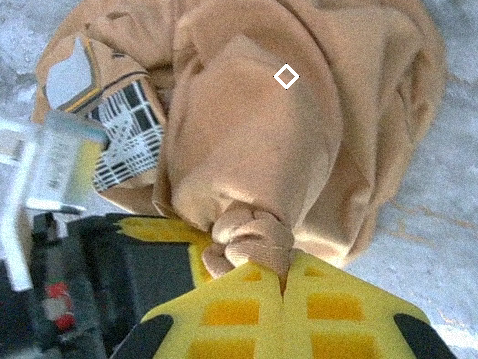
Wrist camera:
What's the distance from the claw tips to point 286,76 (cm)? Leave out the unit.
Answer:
9
